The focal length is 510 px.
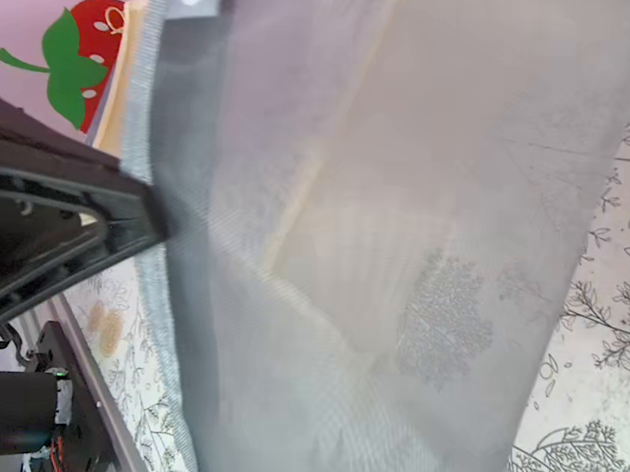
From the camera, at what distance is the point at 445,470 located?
22.4 cm

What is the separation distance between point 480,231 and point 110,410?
36.2 cm

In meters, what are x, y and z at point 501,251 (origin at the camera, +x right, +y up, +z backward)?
(0.089, -0.007, -0.225)

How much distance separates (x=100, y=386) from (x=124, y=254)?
396 mm

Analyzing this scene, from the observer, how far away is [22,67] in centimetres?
68.0

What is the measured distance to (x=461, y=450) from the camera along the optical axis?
22.1 centimetres

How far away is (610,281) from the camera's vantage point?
0.186 meters

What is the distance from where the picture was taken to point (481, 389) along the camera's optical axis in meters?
0.219

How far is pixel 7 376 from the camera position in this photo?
479mm

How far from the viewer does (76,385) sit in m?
0.500

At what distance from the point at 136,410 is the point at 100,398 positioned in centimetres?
6.5

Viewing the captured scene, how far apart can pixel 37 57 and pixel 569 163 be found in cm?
66.5

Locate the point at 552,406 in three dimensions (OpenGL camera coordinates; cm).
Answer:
(9.8, -6.6, -19.4)

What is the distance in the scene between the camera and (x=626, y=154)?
0.191m

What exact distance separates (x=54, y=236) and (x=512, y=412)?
17.6 centimetres

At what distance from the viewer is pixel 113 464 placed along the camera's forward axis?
44.3cm

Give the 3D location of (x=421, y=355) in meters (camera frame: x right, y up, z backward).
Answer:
(0.054, -0.055, -0.246)
